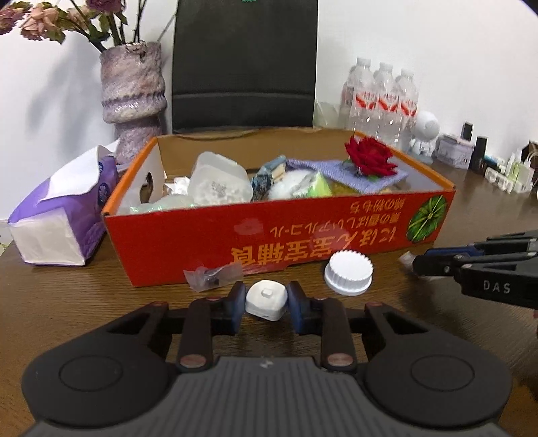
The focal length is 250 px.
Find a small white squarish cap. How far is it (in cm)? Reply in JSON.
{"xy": [266, 300], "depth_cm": 15.2}
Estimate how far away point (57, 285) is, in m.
0.173
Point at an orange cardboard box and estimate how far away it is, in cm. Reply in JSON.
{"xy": [278, 235], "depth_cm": 18.5}
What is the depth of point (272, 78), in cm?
38.4
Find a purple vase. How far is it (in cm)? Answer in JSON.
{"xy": [133, 97], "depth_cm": 35.5}
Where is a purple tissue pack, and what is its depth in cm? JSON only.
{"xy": [60, 215], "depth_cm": 16.5}
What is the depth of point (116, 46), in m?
0.289
